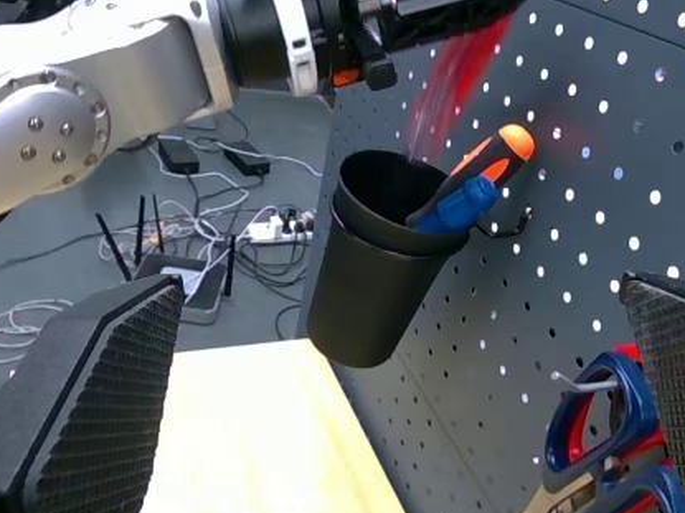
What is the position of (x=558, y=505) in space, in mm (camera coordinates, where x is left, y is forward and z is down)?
(-87, 266, 101)

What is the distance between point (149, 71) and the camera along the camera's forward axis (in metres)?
0.248

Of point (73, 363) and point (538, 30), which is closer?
point (73, 363)

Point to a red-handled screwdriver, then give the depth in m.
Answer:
(458, 83), 0.329 m

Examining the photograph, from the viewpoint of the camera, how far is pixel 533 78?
331 millimetres

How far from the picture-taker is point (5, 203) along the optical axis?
0.813ft

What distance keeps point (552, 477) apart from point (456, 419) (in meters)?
0.172

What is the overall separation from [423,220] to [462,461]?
18.5cm

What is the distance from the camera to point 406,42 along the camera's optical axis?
26.9cm

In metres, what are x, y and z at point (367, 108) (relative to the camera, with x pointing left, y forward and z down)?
(-0.020, 0.539, -0.124)

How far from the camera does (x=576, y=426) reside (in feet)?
0.855

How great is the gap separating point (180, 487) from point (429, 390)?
0.671 ft

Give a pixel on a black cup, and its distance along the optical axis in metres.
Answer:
(377, 261), 0.329 metres

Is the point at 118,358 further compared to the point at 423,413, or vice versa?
the point at 423,413

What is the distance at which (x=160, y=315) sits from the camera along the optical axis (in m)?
0.095

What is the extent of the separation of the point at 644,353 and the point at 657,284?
12 mm

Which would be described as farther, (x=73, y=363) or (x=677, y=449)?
(x=677, y=449)

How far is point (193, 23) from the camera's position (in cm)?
24.8

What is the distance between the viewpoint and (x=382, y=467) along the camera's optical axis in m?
0.554
